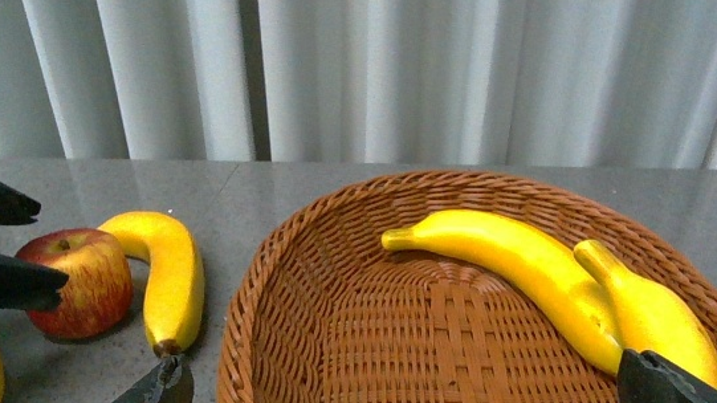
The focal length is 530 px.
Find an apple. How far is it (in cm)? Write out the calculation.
Position in the image: (97, 293)
Opposite edges: (67, 230), (87, 337)
Size in pixels = sqrt((87 - 67)^2 + (337 - 230)^2) = 109 px
Physical size: about 7.2 cm
Depth = focal length * physical size / size in pixels = 530 * 7.2 / 109 = 35.0 cm
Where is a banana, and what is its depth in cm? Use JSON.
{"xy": [153, 237], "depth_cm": 40.1}
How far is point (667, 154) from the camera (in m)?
0.627
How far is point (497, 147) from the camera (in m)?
0.637
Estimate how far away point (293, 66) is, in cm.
58.5
